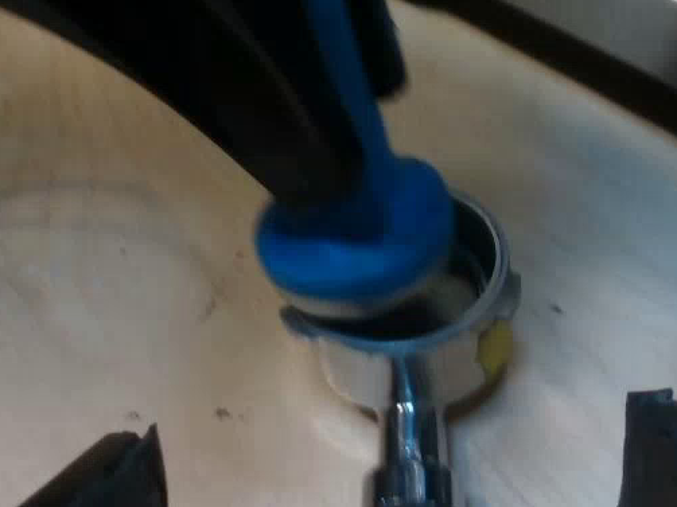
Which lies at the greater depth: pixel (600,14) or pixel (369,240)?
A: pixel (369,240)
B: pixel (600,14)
B
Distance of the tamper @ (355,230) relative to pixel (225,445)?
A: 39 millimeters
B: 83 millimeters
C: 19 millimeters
B
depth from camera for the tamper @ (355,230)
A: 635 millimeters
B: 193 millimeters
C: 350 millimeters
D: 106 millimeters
B
